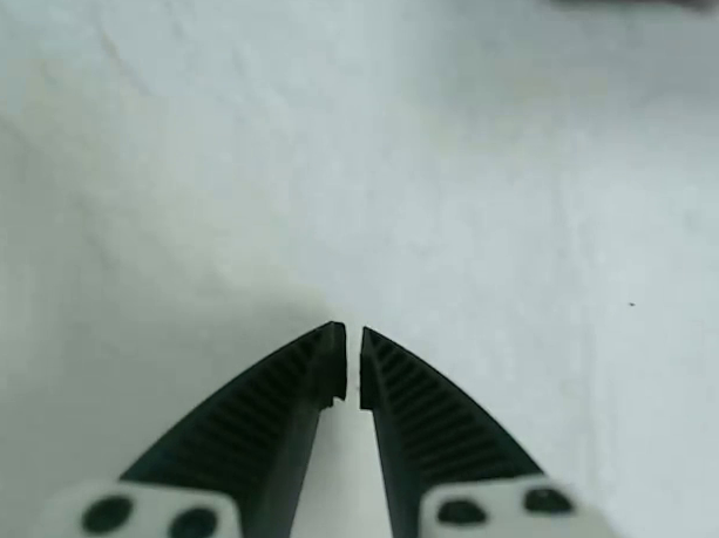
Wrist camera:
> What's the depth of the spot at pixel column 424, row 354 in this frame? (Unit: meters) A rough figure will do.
Roughly 0.14 m.
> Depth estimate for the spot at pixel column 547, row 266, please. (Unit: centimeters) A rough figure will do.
Somewhere near 14 cm.
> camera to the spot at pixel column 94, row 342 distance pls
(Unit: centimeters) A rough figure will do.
14 cm or so.
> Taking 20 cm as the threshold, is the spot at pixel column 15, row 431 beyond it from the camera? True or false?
False
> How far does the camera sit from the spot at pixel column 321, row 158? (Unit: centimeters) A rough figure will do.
Around 15 cm.
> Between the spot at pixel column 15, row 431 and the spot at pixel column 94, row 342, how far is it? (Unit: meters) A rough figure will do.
That's roughly 0.03 m.
